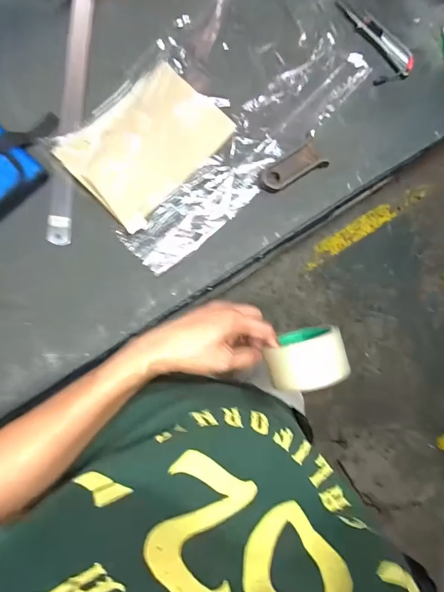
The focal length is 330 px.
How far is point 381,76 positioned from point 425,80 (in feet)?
0.299

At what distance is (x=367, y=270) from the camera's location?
1491 mm

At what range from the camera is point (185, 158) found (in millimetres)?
542

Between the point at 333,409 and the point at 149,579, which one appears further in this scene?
the point at 333,409

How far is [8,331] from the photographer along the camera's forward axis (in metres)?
0.490

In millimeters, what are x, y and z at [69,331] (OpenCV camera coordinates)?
(-231, 54, 502)

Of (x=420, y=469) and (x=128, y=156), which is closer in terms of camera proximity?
(x=128, y=156)

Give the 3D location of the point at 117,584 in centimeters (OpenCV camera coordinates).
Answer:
(-5.7, 15.9, 18.3)

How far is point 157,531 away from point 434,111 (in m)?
0.760

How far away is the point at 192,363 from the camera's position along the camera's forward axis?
0.330 metres

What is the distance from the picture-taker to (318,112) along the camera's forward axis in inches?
22.42

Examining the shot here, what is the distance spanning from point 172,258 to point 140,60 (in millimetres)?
338

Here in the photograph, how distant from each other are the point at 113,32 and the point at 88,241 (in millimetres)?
362

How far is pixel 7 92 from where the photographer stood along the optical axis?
0.525 metres

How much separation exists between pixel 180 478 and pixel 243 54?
0.650 meters

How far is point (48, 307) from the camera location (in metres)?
0.505

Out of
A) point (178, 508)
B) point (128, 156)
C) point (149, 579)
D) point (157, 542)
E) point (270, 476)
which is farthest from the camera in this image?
point (128, 156)

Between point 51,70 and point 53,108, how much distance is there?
0.235ft

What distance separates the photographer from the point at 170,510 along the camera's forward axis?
253 millimetres

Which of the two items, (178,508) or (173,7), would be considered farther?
(173,7)

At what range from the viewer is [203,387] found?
427 millimetres

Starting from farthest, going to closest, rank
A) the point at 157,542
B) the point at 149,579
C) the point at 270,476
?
the point at 270,476
the point at 157,542
the point at 149,579

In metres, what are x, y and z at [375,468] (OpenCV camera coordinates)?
(0.680, 0.762, 1.462)
